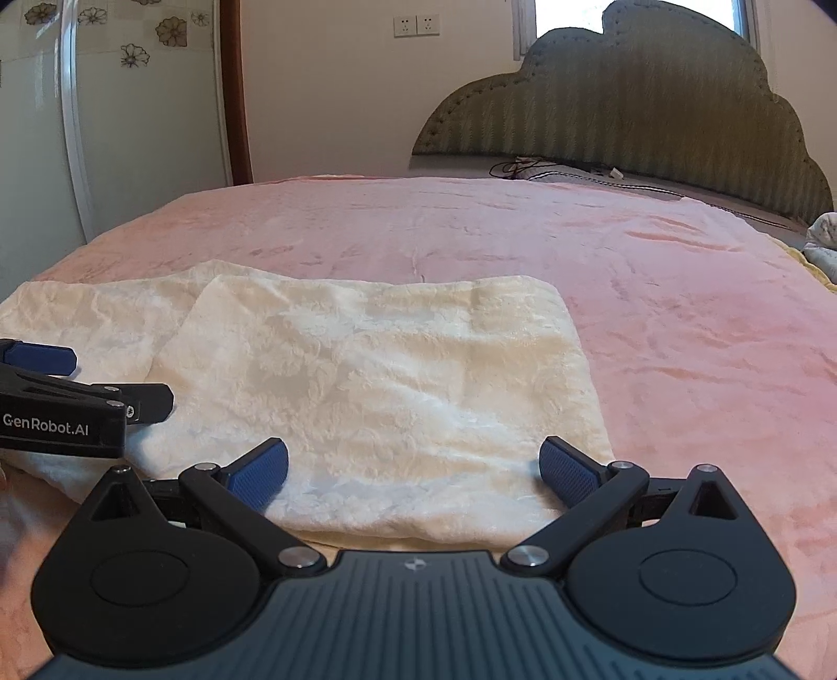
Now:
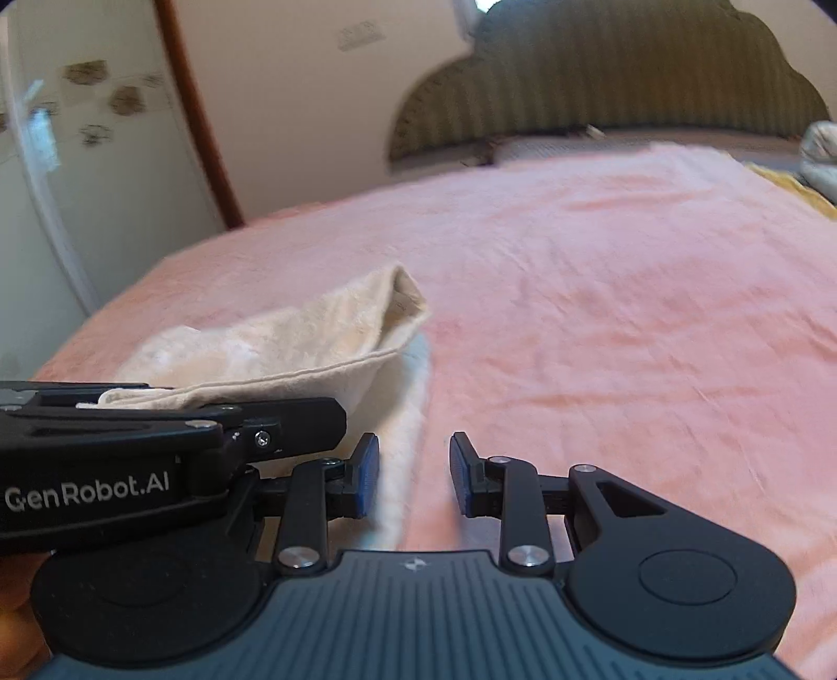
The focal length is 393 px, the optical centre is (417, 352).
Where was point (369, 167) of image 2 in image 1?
[395, 156]
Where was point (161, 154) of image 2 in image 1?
[190, 94]
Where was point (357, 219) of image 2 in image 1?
[416, 196]
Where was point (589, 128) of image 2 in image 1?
[612, 169]
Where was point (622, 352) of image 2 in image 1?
[705, 348]
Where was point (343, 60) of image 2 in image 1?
[394, 48]
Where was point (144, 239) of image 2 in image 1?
[155, 175]
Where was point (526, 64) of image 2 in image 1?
[568, 94]
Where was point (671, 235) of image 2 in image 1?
[715, 274]
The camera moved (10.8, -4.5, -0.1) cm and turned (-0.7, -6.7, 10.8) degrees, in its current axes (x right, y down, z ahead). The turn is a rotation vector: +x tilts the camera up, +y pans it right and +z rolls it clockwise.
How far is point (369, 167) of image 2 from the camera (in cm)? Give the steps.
In image 1: (395, 156)
Lens distortion: too large to triangulate
Estimated depth ≈ 136.9 cm
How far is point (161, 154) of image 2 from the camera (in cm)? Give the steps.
In image 1: (190, 94)
Lens distortion: too large to triangulate
Estimated depth ≈ 113.9 cm
